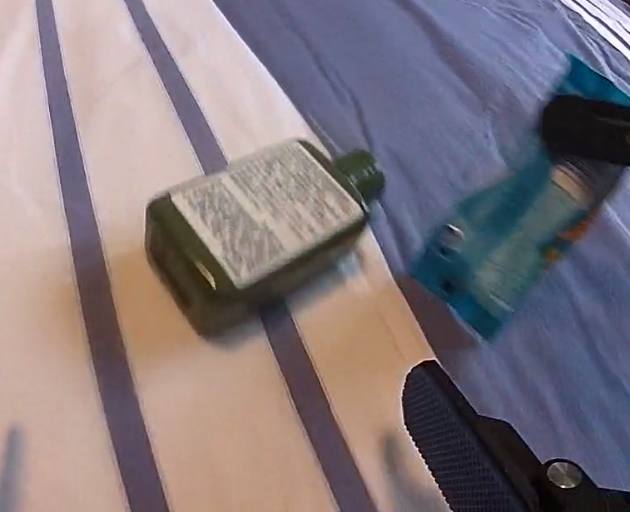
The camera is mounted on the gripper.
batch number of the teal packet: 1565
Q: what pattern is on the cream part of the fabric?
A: dark bluish-grey stripes
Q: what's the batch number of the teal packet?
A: the teal packet's batch number is 1565.
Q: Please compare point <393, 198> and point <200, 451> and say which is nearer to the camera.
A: Point <200, 451>
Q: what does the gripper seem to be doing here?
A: it seems to be moving a shiny teal packet over a bed or cloth.
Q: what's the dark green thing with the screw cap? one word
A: bottle
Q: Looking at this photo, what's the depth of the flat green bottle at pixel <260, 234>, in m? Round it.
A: Approximately 0.14 meters
